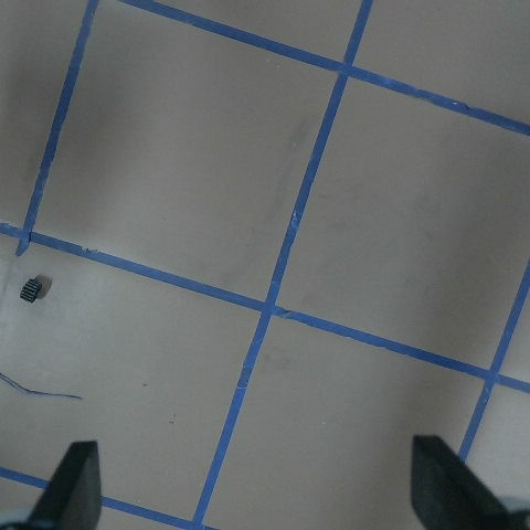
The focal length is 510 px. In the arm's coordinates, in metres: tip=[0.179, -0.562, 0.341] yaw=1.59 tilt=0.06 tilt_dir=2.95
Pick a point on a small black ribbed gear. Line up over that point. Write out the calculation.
Small black ribbed gear: pixel (29, 293)
Where the gripper would land: (223, 312)
Offset right in the image ~ -0.188 m
Offset up in the image ~ 0.024 m
Image right, in the arm's axes = (cos(yaw), sin(yaw)) = (cos(1.59), sin(1.59)) = (-0.019, 1.000)
Image up, in the arm's axes = (-sin(yaw), cos(yaw)) = (-1.000, -0.019)
Move = offset right * image right + offset up * image up = -0.188 * (-0.019, 1.000) + 0.024 * (-1.000, -0.019) = (-0.020, -0.188) m
New position = tip + move = (0.179, -0.562) + (-0.020, -0.188) = (0.159, -0.750) m
Distance to move = sqrt((-0.020)**2 + (-0.188)**2) = 0.189 m
Lined up before moving (within 0.02 m)? 0.189 >= 0.02, so no
